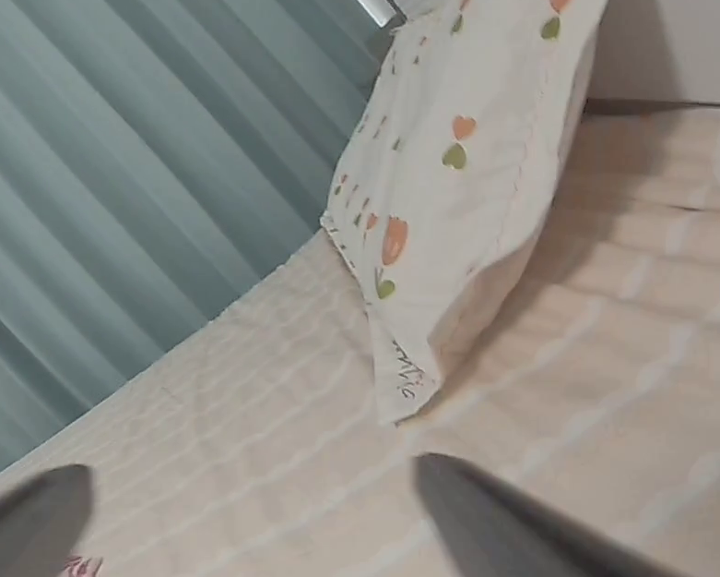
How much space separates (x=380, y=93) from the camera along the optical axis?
826 mm

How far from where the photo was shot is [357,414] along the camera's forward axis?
0.442m

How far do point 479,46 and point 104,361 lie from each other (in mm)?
1501

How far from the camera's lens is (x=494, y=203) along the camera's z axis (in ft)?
1.201

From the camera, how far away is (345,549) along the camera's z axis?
32.3cm

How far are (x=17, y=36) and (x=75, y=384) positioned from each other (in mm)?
1176

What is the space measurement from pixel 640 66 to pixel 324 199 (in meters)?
1.039

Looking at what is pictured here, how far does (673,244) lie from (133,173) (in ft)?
4.275

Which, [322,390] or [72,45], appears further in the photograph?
[72,45]

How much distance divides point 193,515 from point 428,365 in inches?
11.72

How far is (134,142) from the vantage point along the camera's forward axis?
1217mm

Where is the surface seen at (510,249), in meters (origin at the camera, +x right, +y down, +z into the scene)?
(0.112, -0.027, 0.360)

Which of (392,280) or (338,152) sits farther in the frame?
(338,152)

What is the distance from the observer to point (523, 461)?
297 mm

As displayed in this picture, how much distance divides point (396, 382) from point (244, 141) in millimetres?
1046

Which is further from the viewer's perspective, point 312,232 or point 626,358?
point 312,232

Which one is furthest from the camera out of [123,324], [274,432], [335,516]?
[123,324]

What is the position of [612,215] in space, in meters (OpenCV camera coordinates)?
(0.222, -0.057, 0.406)

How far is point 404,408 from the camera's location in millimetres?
396

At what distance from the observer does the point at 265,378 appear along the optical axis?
0.632m

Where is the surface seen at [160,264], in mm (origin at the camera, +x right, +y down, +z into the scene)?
(-596, -64, 1359)

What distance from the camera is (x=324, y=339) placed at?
0.605 metres

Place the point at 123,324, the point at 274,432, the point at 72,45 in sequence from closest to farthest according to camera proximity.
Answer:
1. the point at 274,432
2. the point at 72,45
3. the point at 123,324
